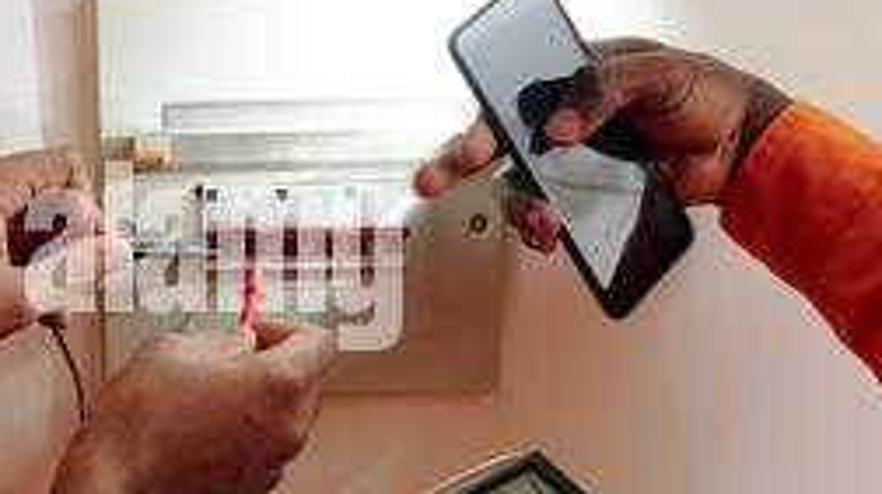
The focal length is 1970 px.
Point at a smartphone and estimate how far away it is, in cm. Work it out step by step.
Location: (572, 176)
Edge pixels: (491, 5), (652, 285)
Apparent size = sqrt((652 - 491)**2 + (285 - 5)**2) = 323 px
True size ~ 14.1 cm
Distance = focal length * true size / apparent size = 1970 * 14.1 / 323 = 86.0 cm
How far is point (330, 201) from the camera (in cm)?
87.1
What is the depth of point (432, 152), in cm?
87.0
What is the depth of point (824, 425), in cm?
93.9
